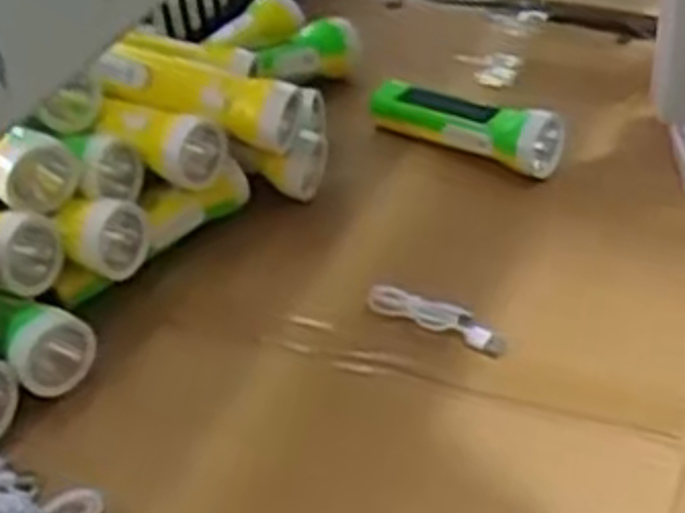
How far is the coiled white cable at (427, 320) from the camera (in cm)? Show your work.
Endpoints: (369, 291), (503, 342)
Actual size ≈ 10.0 cm
Size in the image = √((503 − 369)² + (342 − 291)²) = 143 px
Focal length ≈ 1230 px
Distance = focal length × actual size ÷ size in the image = 1230 × 10.0 ÷ 143 = 86.0 cm
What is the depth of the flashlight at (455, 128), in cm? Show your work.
Endpoints: (372, 91), (563, 154)
Actual size ≈ 16.7 cm
Size in the image = √((563 − 372)² + (154 − 91)²) = 201 px
Distance = focal length × actual size ÷ size in the image = 1230 × 16.7 ÷ 201 = 102.2 cm
